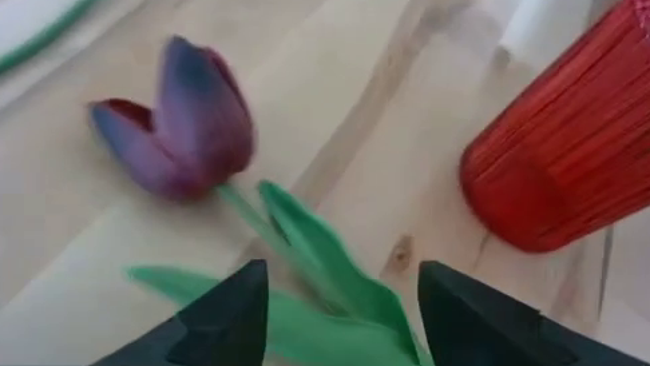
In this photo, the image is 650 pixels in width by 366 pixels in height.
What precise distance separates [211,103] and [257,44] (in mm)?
75

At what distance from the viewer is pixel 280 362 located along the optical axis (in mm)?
129

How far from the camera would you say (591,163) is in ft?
0.473

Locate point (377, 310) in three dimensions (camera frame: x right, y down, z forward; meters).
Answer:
(0.016, 0.040, 0.135)

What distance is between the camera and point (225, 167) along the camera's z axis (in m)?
0.131

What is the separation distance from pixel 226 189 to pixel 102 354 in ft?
0.206

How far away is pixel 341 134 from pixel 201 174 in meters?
0.072

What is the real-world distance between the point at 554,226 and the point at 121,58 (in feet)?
0.584

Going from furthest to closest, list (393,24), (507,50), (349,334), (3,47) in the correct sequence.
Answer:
(507,50) → (393,24) → (3,47) → (349,334)

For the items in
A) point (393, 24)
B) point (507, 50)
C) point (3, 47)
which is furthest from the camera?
point (507, 50)

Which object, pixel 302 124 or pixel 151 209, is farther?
pixel 302 124

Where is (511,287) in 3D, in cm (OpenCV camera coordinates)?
(7.3, 4.1, 17.1)

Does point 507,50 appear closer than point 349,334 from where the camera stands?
No

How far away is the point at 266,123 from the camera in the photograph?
0.173m

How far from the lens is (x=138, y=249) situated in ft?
0.436

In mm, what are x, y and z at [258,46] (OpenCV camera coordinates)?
(-29, -60, 192)

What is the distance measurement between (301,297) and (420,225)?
0.060 metres

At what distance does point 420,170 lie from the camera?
7.32 inches

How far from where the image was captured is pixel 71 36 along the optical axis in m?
0.163

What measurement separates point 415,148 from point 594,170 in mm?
68

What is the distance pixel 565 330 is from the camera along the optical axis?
0.229 ft

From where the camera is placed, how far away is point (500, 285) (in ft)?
0.559
